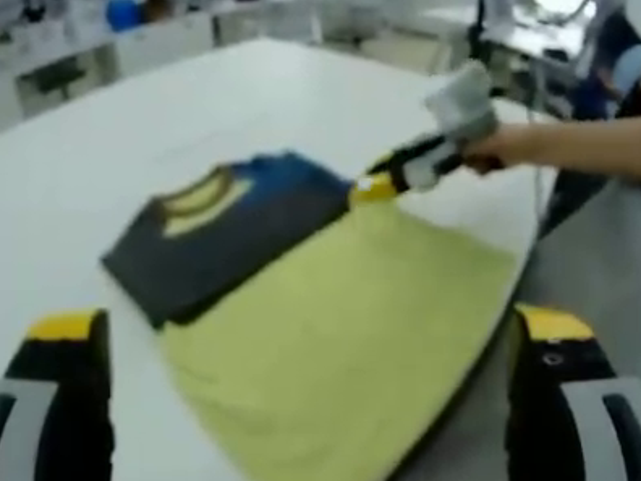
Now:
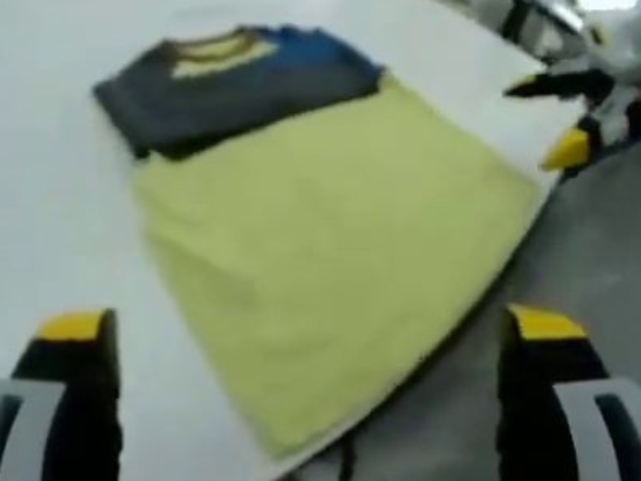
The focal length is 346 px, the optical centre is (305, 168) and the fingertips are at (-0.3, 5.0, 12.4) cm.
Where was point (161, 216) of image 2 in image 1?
[187, 378]
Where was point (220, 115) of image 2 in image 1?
[216, 272]
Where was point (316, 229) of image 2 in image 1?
[312, 360]
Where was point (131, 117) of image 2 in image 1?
[140, 287]
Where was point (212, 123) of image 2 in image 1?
[210, 283]
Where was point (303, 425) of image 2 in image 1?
out of view
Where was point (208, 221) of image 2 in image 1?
[224, 374]
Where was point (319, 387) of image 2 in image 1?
[336, 477]
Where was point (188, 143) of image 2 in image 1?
[195, 307]
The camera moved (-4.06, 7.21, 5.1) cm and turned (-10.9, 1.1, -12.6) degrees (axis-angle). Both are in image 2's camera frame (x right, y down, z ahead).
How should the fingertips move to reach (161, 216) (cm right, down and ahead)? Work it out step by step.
Match in image 1: (187, 378)
Lens distortion: too large to triangulate
Depth ≈ 23.2 cm
Right of the camera ≈ -10.4 cm
Down from the camera ≈ 3.4 cm
Offset = (right, down, depth) - fingertips = (-10.4, 3.4, 23.2) - (-0.3, 5.0, 12.4) = (-10.1, -1.6, 10.8) cm
Would closing now pinch that exact spot? no
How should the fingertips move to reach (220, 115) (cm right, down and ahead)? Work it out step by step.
Match in image 1: (216, 272)
Lens distortion: too large to triangulate
Depth ≈ 32.1 cm
Right of the camera ≈ -8.1 cm
Down from the camera ≈ -5.1 cm
Offset = (right, down, depth) - fingertips = (-8.1, -5.1, 32.1) - (-0.3, 5.0, 12.4) = (-7.8, -10.1, 19.7) cm
Would closing now pinch that exact spot? no
